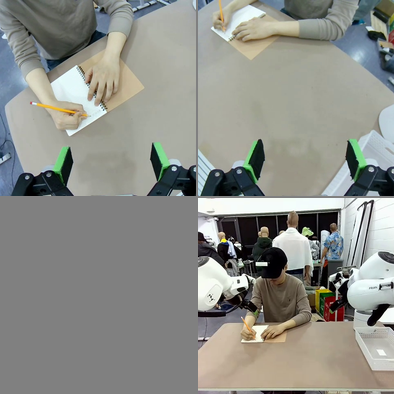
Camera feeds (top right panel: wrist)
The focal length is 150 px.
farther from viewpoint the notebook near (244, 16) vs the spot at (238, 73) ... The notebook near (244, 16).
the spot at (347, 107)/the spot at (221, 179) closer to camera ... The spot at (221, 179).
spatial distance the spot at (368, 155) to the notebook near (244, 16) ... 724 millimeters.
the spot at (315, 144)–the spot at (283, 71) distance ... 253 millimeters.
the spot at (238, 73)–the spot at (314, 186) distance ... 424 millimeters.
